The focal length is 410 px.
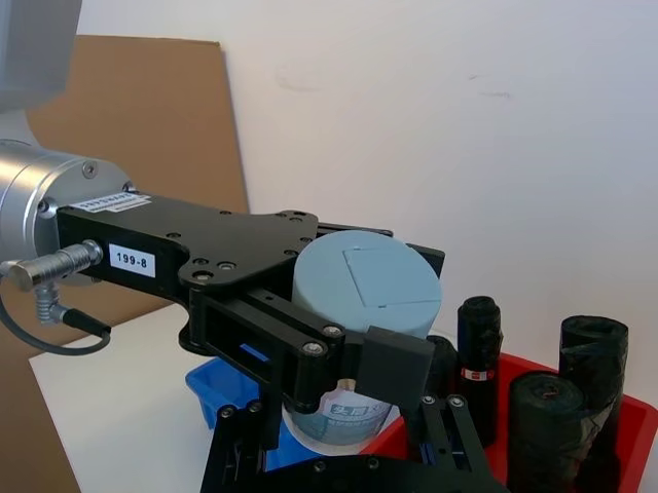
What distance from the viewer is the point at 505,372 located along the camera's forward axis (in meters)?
0.46

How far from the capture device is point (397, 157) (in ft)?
1.98

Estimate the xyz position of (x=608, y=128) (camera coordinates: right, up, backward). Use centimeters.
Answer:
(28.5, 12.0, -40.7)

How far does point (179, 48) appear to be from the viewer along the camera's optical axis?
0.75 meters

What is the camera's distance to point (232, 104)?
0.86 metres

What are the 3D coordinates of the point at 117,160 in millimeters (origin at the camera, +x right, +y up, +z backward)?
(-375, 154, -719)

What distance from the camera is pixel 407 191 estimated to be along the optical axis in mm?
609

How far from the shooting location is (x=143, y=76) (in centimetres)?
72.0

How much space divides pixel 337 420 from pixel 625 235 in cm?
42.3

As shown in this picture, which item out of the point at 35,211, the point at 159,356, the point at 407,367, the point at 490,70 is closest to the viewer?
the point at 407,367

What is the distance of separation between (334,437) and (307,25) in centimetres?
65.8

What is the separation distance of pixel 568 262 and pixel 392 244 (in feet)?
1.38

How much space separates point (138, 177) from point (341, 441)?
0.72 metres

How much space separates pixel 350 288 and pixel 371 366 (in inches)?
1.28

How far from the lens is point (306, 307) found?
12.0 centimetres

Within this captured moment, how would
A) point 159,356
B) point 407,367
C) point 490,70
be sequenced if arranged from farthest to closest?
point 159,356, point 490,70, point 407,367

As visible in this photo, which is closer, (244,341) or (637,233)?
(244,341)

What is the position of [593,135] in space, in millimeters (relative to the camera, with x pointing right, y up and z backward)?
(277, 117, -417)

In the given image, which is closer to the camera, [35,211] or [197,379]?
[35,211]

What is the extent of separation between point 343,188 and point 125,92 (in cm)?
41.8

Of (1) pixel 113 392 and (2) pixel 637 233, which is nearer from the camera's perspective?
(2) pixel 637 233

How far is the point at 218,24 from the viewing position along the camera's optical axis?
809 mm

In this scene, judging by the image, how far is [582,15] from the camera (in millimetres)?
397
